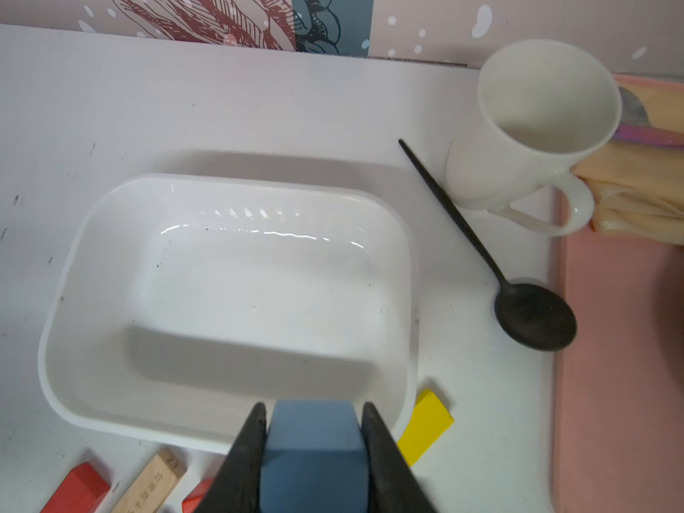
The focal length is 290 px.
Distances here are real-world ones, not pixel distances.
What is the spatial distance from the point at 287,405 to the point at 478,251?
223 millimetres

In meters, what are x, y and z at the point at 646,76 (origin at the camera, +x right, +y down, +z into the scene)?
(0.324, -0.181, 0.343)

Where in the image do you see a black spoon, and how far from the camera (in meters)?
[528,317], 0.237 meters

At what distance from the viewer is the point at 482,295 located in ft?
0.845

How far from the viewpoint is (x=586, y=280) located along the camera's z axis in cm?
26.1

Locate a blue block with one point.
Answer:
[314, 453]

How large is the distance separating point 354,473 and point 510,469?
0.692 ft

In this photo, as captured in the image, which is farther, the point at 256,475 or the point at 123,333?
the point at 123,333

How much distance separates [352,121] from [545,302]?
0.228m

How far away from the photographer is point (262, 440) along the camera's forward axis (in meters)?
0.080

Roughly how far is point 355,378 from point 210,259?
0.159m

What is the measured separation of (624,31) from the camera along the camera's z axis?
1.022 ft

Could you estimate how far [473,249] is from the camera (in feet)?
0.878

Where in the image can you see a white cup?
(528,133)

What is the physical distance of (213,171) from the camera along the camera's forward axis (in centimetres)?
28.0

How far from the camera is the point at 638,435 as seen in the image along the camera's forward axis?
232 millimetres

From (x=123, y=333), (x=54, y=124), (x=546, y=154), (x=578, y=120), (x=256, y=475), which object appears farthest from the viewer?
(x=54, y=124)

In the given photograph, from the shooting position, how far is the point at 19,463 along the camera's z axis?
8.17 inches

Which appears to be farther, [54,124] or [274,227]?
[54,124]

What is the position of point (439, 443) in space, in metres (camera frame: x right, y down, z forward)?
(0.072, 0.131, 0.227)
